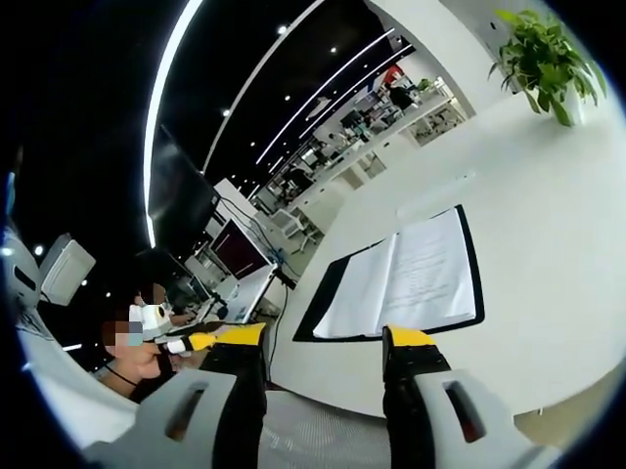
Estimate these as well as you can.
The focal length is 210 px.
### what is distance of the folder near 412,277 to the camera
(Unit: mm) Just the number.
380

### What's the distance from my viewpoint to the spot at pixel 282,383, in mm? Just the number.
410

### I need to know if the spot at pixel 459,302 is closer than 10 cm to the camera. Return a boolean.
false

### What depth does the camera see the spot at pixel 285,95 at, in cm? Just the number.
353.7

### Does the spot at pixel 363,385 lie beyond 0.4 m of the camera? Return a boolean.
false

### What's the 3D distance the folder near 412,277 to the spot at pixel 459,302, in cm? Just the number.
13.0

